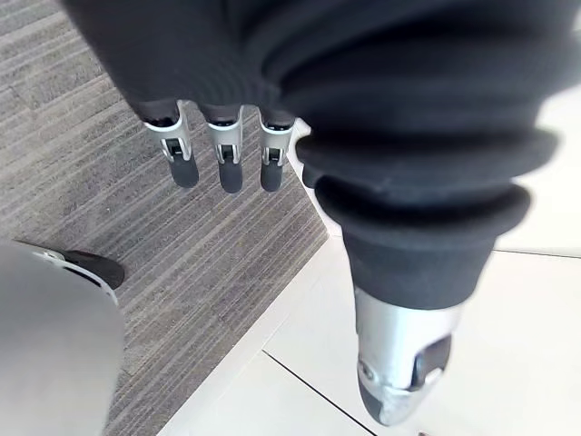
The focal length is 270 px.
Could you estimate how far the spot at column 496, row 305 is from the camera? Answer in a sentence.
It's 16.5 inches away.
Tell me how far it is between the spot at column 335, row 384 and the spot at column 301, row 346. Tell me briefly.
About 4.8 inches, straight-line.
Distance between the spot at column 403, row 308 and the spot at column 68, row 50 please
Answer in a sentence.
It comes to 25.2 inches.
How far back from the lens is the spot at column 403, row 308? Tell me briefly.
Around 2.5 inches.
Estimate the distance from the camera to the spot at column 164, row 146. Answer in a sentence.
The spot at column 164, row 146 sits about 5.6 inches away.
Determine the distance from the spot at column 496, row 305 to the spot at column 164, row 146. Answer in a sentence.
I get 19.3 inches.
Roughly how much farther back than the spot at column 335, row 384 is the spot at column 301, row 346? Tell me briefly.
Something like 4.2 inches.
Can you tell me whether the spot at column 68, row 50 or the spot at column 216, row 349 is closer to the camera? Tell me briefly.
Should be the spot at column 68, row 50.
